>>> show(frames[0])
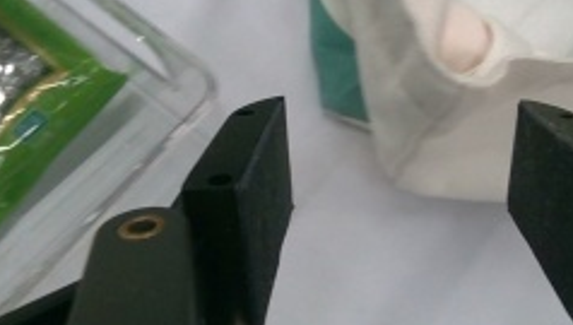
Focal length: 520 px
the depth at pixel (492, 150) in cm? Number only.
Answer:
18.2
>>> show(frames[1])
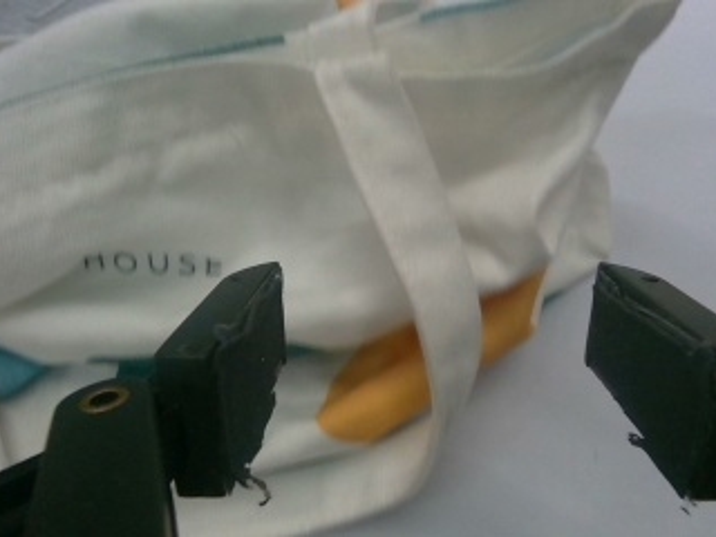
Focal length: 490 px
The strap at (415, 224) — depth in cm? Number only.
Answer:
12.8
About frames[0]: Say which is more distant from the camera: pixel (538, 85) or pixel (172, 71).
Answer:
pixel (172, 71)
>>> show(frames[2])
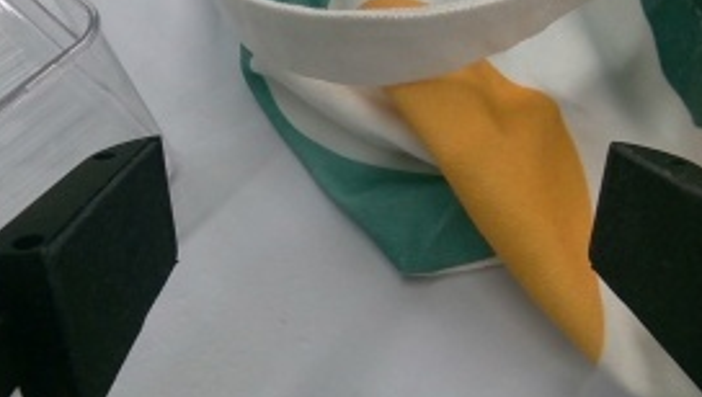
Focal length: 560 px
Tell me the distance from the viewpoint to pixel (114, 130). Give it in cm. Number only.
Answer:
21.9
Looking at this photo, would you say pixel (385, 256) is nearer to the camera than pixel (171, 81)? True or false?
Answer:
True.
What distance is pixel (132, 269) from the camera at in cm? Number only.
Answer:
8.6
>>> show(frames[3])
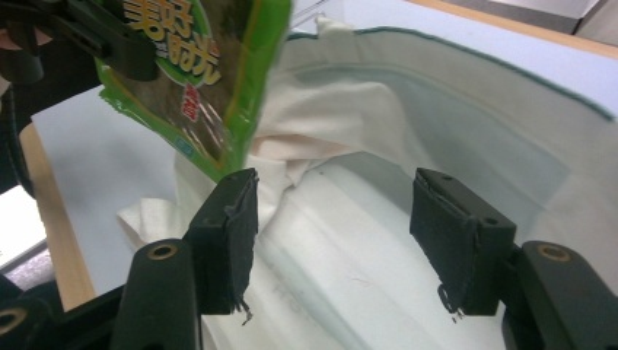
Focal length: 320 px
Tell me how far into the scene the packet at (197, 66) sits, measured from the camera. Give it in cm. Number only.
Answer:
13.4
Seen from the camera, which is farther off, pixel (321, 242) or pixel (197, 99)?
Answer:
pixel (321, 242)
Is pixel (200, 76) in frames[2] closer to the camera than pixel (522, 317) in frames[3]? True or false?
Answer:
False.
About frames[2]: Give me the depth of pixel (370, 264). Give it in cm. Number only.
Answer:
19.9
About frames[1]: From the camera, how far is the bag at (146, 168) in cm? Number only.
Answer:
16.1
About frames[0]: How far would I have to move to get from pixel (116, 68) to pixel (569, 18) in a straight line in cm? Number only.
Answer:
23.1
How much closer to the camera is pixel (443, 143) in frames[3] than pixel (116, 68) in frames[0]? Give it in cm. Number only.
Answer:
6.2
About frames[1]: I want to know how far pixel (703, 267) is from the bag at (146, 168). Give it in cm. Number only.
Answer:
22.4
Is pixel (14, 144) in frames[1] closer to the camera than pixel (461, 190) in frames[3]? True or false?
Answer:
False.
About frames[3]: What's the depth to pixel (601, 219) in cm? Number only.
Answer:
13.9
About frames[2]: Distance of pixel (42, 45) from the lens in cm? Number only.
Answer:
23.7
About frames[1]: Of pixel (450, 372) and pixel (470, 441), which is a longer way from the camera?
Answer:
pixel (470, 441)
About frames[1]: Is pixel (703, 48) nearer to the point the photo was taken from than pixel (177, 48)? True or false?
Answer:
False.
